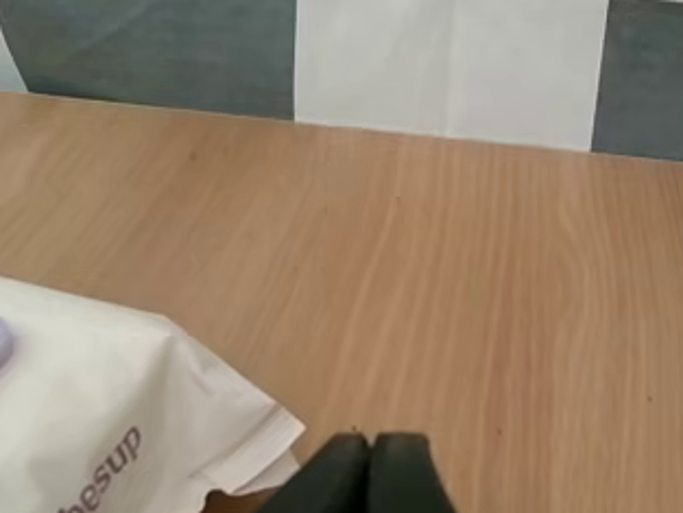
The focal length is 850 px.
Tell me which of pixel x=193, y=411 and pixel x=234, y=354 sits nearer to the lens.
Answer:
pixel x=193, y=411
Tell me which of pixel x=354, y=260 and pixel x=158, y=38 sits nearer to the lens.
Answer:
pixel x=354, y=260
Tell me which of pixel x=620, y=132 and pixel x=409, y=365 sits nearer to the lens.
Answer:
pixel x=409, y=365
